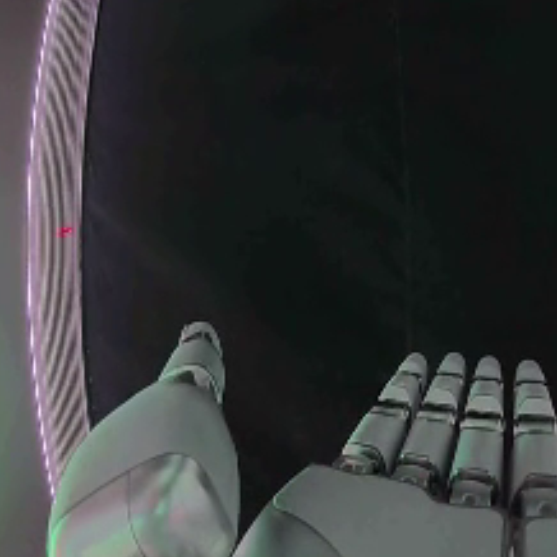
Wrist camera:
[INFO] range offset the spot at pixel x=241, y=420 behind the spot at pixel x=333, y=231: 16 centimetres
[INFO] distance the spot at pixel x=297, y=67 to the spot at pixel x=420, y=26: 25 centimetres
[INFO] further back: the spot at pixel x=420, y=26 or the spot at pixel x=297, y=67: the spot at pixel x=297, y=67
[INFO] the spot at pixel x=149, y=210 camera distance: 94 centimetres
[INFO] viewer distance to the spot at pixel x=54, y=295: 108 centimetres
